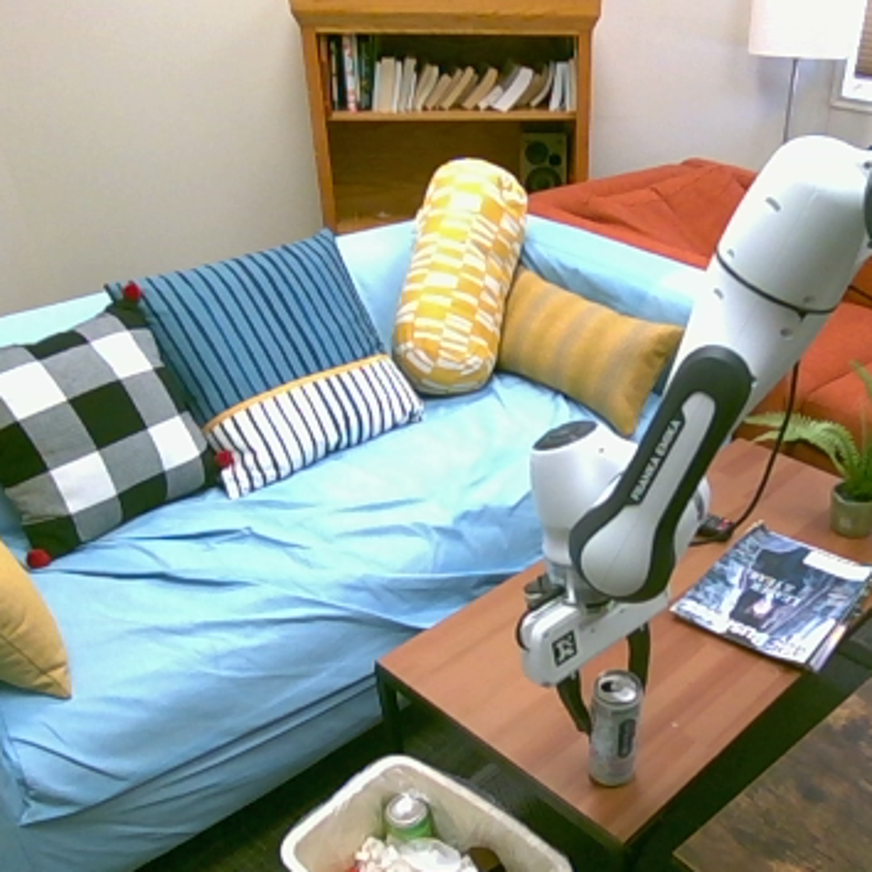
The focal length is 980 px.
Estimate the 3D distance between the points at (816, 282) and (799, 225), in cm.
4.6
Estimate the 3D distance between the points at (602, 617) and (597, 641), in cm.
2.7
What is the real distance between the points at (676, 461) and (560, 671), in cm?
30.7
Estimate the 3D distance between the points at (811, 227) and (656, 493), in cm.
24.3
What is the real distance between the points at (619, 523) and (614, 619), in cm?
23.3
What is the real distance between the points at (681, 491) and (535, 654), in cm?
27.1
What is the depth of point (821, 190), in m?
0.720
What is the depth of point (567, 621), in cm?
101.7
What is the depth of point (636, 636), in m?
1.110
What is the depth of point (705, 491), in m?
0.954
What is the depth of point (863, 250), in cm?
75.2
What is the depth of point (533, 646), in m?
1.006
